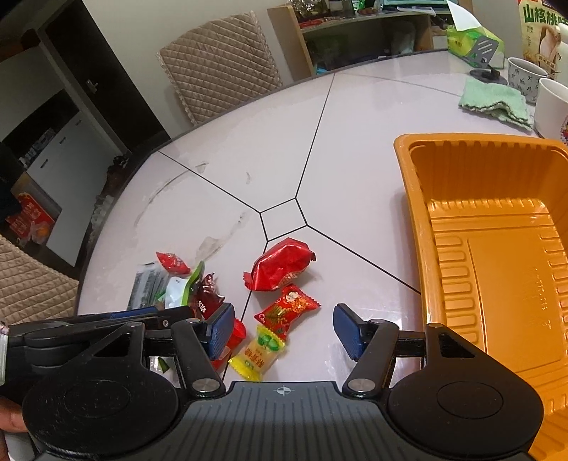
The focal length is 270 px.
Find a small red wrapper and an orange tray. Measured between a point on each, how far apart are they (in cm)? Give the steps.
Small red wrapper: pixel (288, 258), depth ≈ 22.4 cm
Orange tray: pixel (488, 199), depth ≈ 21.3 cm
Gap in the image plane ≈ 21.7 cm
Depth gap = 22.4 - 21.3 = 1.1 cm
Distance = √(gap in the image plane² + depth gap²) = √(21.7² + 1.1²) = 21.7 cm
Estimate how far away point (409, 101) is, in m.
0.35
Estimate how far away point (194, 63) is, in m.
0.86
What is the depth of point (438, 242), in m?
0.21
